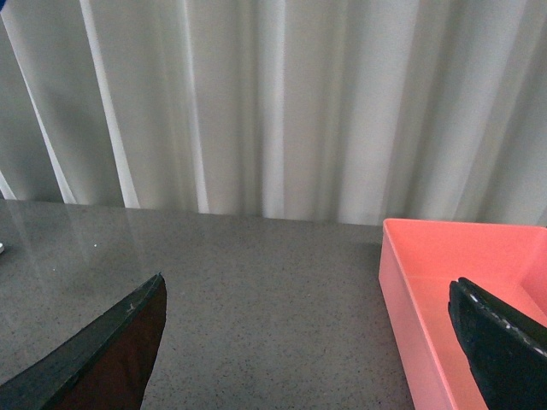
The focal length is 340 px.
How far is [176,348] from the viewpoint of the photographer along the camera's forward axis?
43.6 cm

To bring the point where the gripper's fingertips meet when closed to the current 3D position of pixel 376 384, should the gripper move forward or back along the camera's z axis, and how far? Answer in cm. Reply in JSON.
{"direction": "forward", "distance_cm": 29.2}

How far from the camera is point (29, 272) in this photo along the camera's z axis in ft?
1.86

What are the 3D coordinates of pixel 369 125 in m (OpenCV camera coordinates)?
(0.174, -0.153, 0.617)

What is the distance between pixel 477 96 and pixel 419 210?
252mm

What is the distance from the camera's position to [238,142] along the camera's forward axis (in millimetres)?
686

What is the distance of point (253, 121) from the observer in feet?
2.19

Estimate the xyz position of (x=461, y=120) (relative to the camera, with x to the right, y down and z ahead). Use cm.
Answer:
(33.0, -15.5, 59.3)

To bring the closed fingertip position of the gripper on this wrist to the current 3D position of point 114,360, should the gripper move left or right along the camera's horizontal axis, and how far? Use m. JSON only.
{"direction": "left", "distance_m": 0.043}

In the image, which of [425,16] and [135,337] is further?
[425,16]

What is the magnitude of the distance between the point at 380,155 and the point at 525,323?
1.952 feet

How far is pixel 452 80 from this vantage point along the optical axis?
582 mm

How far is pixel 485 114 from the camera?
56.9cm

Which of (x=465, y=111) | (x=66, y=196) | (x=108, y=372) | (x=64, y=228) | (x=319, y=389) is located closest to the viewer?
(x=108, y=372)

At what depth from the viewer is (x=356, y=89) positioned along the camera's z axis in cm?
59.5

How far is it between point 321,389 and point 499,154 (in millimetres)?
544

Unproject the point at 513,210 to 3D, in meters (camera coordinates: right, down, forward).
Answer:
(0.480, 0.003, 0.676)

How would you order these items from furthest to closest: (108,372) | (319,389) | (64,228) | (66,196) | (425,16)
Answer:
(66,196) → (64,228) → (425,16) → (319,389) → (108,372)

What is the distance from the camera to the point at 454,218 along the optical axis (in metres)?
0.68

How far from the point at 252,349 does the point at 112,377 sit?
1.277 ft

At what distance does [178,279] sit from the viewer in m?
0.56

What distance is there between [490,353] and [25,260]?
71.4 cm

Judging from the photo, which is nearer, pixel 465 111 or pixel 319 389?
pixel 319 389

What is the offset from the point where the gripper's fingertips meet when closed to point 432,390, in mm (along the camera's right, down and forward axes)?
(137, 144, 208)

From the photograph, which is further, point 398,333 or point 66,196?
point 66,196

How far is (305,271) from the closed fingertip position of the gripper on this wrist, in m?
0.49

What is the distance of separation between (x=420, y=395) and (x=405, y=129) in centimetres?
45.0
